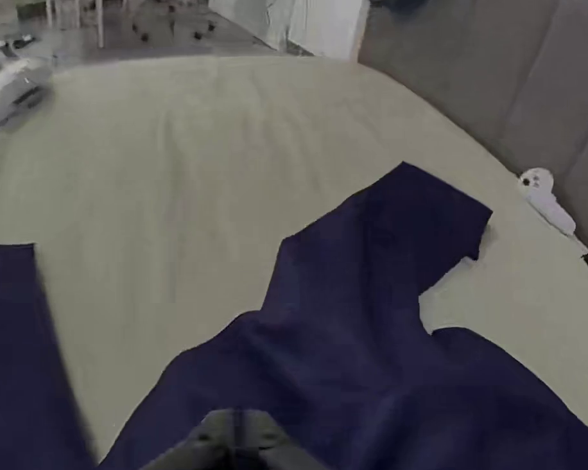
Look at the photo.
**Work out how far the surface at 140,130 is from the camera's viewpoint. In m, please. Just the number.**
0.458

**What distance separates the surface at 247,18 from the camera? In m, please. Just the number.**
2.841

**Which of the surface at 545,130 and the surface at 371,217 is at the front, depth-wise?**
surface at 371,217

